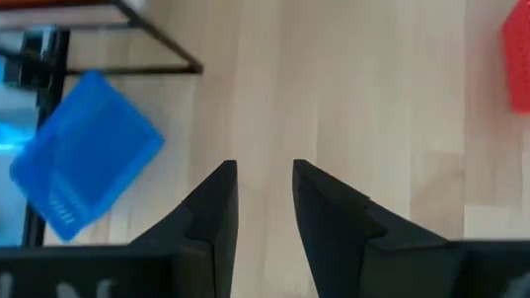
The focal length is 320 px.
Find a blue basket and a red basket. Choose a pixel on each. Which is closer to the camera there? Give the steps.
Blue basket: pixel (96, 143), depth ≈ 34.4 cm
Red basket: pixel (528, 27), depth ≈ 26.7 cm
Comparison: 26.7 < 34.4
Closer: red basket
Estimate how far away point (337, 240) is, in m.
0.07
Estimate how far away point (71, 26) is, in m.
0.25
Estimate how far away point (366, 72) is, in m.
0.33
